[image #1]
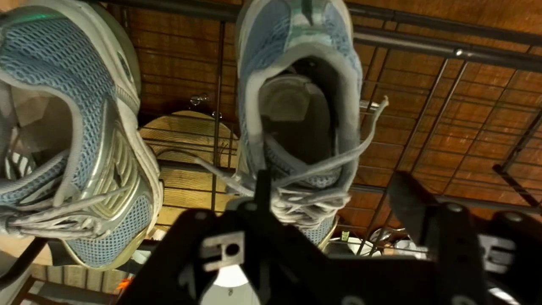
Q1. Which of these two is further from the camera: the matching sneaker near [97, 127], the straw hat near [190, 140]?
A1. the straw hat

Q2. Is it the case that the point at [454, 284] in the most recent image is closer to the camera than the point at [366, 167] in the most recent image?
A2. yes

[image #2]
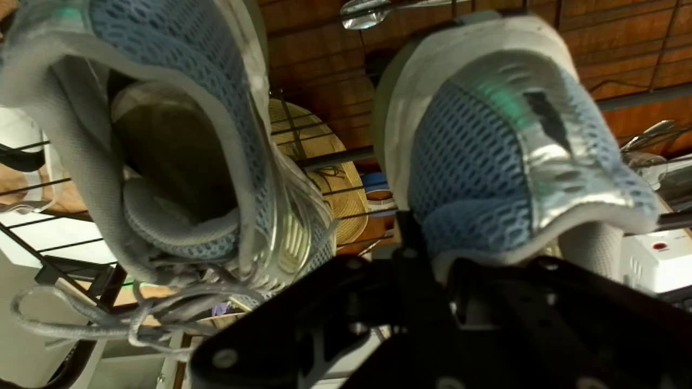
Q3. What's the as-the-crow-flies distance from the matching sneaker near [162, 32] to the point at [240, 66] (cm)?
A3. 4.5 cm

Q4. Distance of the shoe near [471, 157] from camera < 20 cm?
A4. yes

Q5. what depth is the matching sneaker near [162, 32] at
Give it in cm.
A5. 12.5 cm

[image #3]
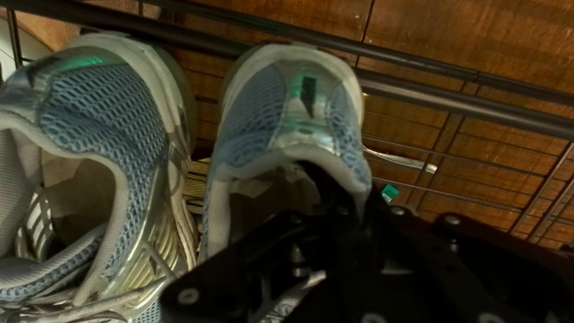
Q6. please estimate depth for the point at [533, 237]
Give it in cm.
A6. 64.4 cm

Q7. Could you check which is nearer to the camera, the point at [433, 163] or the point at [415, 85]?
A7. the point at [415, 85]

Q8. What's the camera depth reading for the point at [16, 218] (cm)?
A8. 17.6 cm

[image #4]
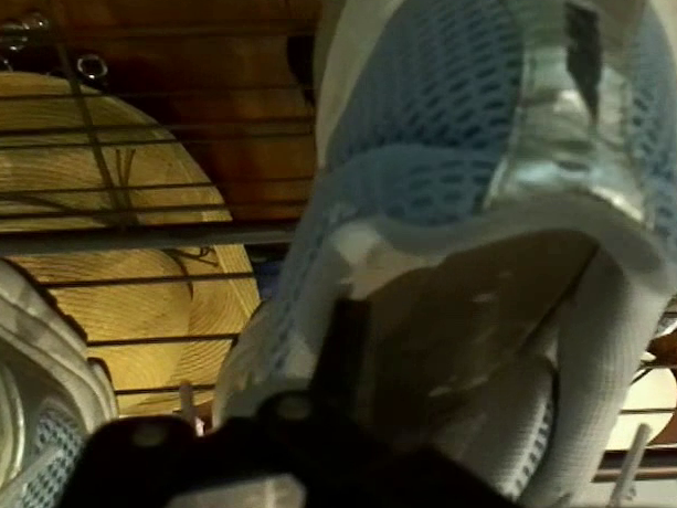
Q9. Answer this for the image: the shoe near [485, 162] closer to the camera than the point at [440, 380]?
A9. yes

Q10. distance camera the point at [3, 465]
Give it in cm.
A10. 22.9 cm

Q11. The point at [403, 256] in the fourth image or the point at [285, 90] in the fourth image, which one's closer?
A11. the point at [403, 256] in the fourth image

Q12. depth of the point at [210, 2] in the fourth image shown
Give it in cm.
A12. 54.1 cm

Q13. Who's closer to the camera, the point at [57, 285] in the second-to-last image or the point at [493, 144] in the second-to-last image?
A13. the point at [57, 285] in the second-to-last image

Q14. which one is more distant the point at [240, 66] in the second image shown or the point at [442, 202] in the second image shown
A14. the point at [240, 66] in the second image shown

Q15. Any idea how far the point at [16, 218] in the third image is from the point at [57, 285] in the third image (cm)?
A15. 4.6 cm

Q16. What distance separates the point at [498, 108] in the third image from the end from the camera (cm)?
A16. 12.4 cm

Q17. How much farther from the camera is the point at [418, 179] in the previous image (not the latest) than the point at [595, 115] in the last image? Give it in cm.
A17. 46.7 cm

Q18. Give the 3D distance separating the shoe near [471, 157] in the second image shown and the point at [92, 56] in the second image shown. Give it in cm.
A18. 11.5 cm

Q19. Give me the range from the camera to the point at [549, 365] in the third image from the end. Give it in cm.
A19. 7.4 cm

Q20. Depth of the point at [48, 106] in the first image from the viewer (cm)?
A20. 24.1 cm

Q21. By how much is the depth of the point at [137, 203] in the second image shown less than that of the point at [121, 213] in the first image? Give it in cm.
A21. 10.8 cm

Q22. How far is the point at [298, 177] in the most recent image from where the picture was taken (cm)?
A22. 63.9 cm

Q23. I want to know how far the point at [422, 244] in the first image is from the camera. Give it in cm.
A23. 13.4 cm

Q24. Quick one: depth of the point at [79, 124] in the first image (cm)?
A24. 20.3 cm

